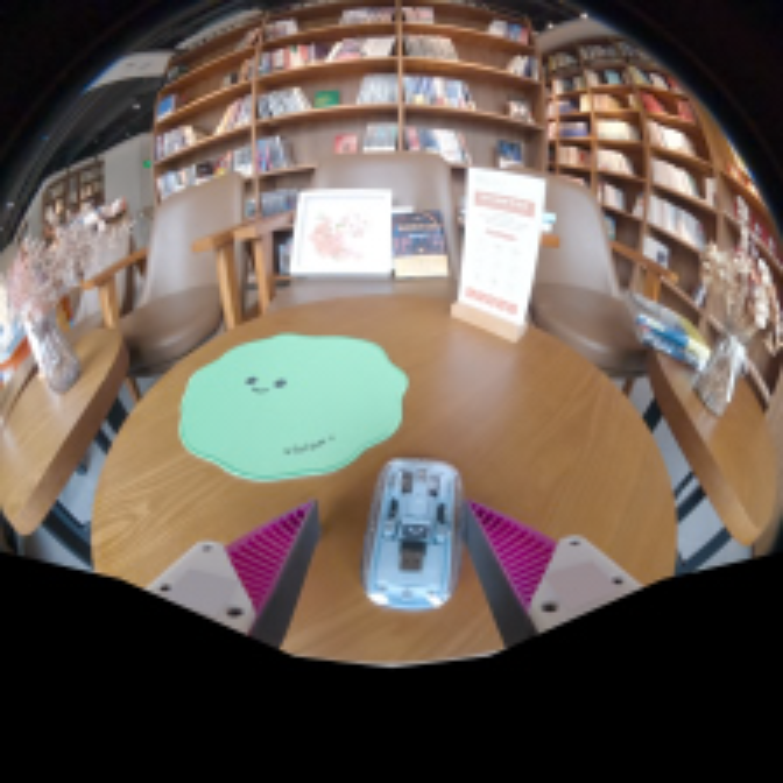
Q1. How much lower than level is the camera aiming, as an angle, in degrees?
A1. Approx. 41°.

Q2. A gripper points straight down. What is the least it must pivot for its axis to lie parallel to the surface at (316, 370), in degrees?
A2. Approx. 88°.

